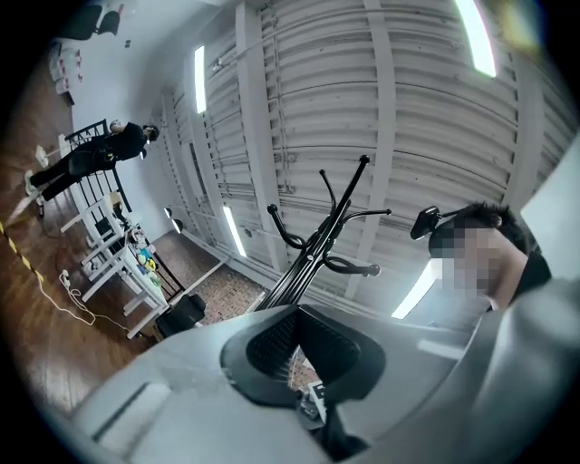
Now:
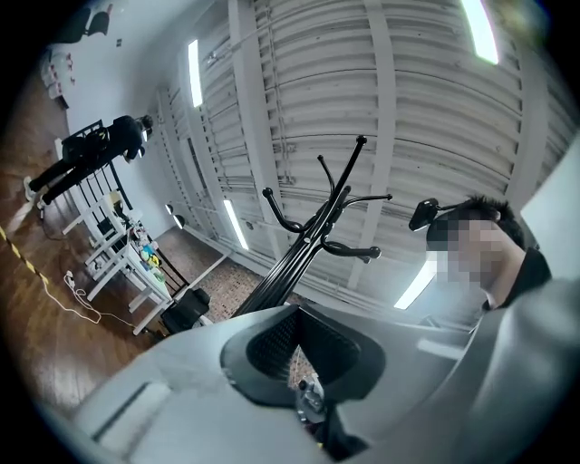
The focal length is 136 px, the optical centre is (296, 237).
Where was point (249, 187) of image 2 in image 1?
[249, 194]
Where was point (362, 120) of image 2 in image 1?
[363, 133]
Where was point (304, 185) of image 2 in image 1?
[304, 194]
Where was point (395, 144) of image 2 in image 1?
[394, 156]
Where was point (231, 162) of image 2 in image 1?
[232, 169]
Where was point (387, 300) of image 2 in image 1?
[385, 309]
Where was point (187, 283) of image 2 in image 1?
[182, 288]
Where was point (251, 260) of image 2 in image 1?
[248, 267]
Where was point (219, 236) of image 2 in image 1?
[217, 243]
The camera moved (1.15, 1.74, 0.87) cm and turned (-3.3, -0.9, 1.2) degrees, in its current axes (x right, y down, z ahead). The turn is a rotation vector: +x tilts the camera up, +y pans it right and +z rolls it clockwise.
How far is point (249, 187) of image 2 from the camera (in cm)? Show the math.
Same point in image 1: (249, 194)
Lens distortion: small
Without the rotation = (249, 194) rotated by (3.3, 0.9, -1.2) degrees = (249, 186)
Disparity in y = 186 - 187 = -1 px, too small to triangulate
Depth by eye ≈ 265.4 cm
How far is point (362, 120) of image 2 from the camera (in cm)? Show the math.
Same point in image 1: (363, 133)
Lens distortion: too large to triangulate
Depth by eye ≈ 114.6 cm
